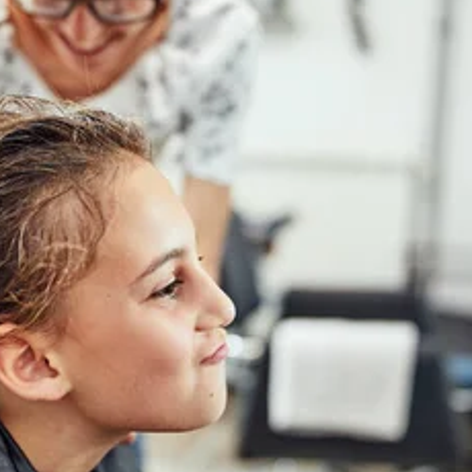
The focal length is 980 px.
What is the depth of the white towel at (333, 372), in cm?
226.0
